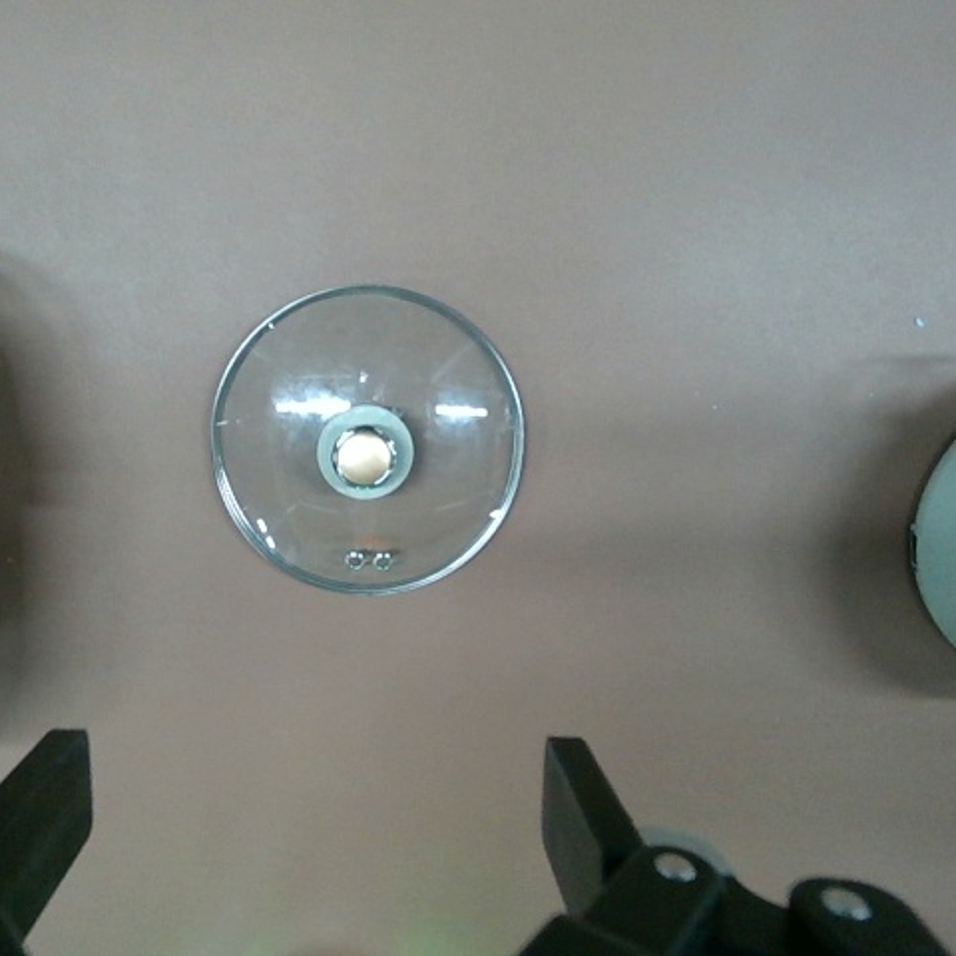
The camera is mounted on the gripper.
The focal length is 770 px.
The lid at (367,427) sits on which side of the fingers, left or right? right
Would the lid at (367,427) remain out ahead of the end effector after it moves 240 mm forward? yep
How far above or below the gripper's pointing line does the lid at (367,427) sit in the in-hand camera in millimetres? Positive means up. 70
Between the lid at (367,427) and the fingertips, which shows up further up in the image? the lid at (367,427)
